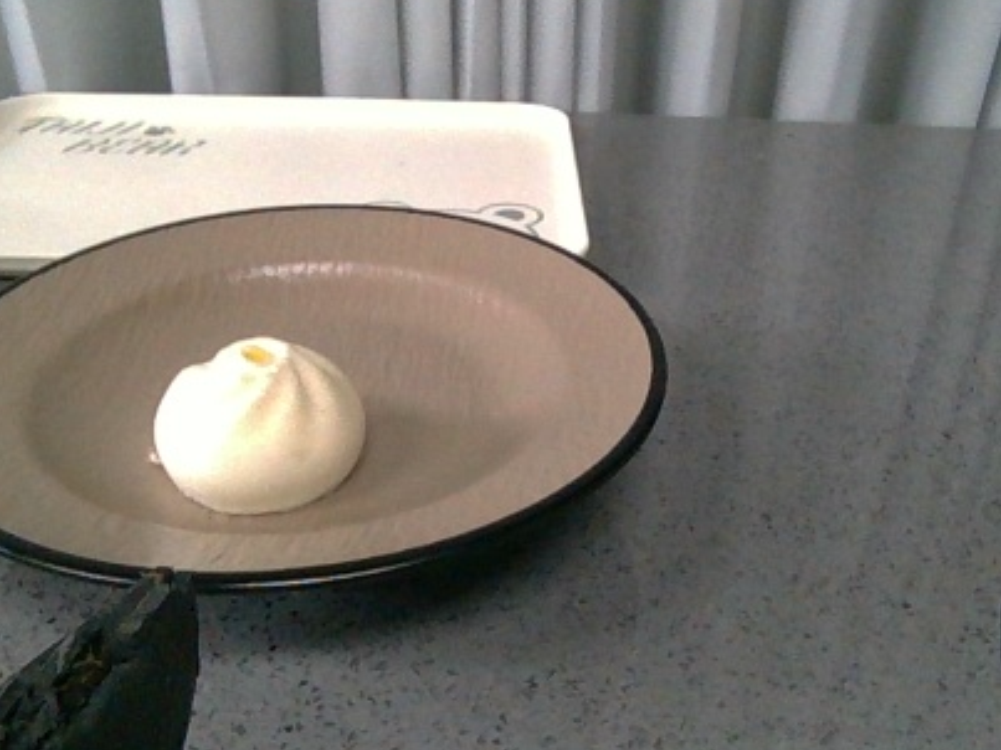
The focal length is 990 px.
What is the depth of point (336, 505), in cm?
27.6
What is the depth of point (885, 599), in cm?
28.4
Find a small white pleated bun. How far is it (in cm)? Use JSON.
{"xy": [262, 430], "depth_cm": 26.0}
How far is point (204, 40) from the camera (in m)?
0.68
